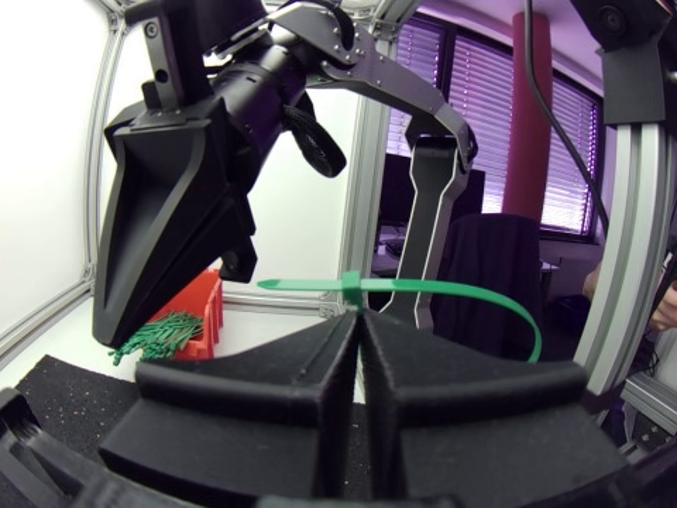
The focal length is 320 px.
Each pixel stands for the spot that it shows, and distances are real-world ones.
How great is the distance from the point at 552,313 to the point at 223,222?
3.03m

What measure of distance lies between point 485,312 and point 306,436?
112.5cm

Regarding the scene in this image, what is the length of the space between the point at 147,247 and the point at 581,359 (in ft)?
0.70

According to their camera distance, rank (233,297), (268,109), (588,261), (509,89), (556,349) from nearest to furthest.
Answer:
(268,109) → (233,297) → (556,349) → (509,89) → (588,261)

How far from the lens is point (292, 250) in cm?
80.3

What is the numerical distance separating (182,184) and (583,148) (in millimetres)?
3888

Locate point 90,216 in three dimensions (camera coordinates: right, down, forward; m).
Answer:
(-0.666, -0.084, 0.664)

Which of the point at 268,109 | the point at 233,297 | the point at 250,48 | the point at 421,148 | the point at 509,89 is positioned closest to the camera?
the point at 268,109

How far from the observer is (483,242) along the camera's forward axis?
3.199 feet

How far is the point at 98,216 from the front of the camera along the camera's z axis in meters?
0.69

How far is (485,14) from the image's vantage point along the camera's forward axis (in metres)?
1.96

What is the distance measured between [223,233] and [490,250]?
101.7cm

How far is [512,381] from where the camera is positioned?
3.8cm

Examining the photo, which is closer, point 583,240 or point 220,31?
point 220,31

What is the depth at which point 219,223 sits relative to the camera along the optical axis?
0.417 feet

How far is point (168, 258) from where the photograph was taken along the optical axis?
0.321ft

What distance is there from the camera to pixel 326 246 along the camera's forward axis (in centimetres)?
81.2

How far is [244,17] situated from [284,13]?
3.5 centimetres

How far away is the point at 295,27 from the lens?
165mm

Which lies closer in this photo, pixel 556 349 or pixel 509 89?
pixel 556 349

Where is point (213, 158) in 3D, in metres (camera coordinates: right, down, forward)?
(-0.046, -0.034, 0.106)

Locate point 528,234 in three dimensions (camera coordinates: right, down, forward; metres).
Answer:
(0.699, -0.061, 1.033)

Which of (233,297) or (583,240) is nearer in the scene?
(233,297)
